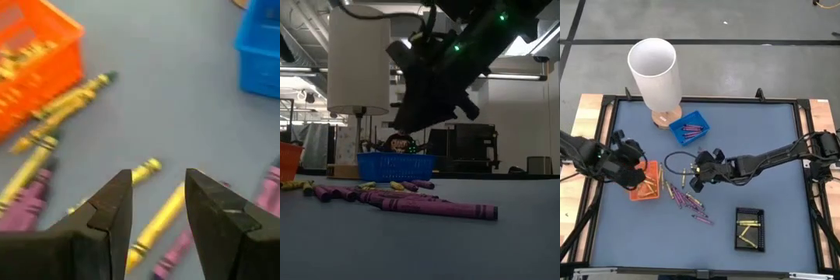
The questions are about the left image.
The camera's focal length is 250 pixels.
In the plane at right angles to the fingers, the tool must move to align with the loose crayons at (166, 215) by 1.2 cm to the right and 5.9 cm down.
